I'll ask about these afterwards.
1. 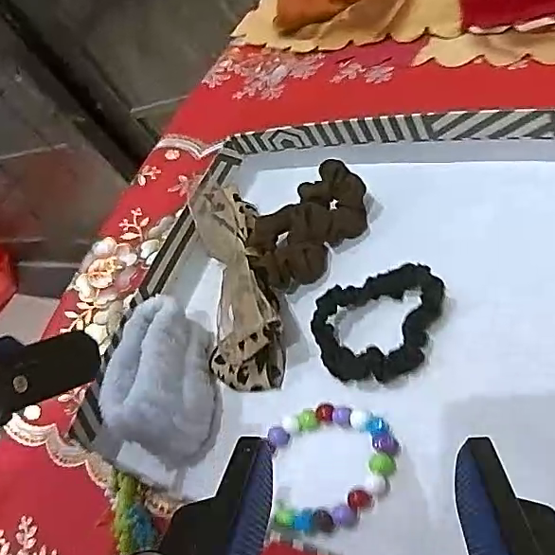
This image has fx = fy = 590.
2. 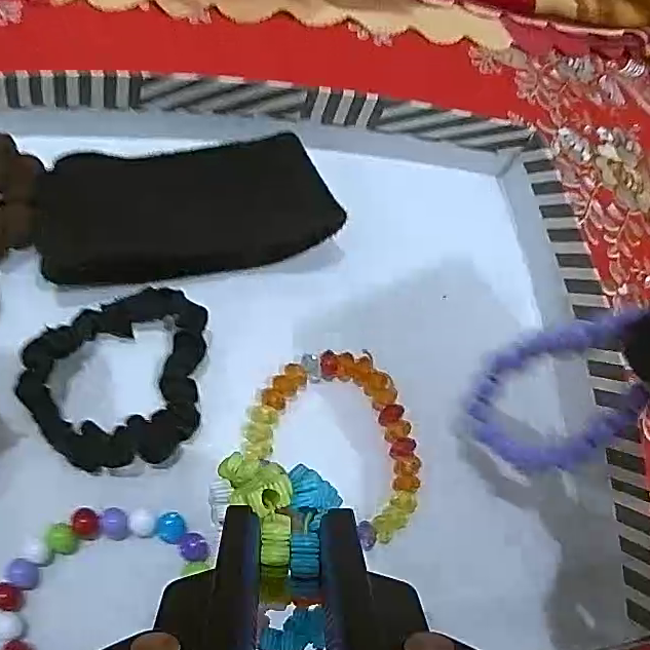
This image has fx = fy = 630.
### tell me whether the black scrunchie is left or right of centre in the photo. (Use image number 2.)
left

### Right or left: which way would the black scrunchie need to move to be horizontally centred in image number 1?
left

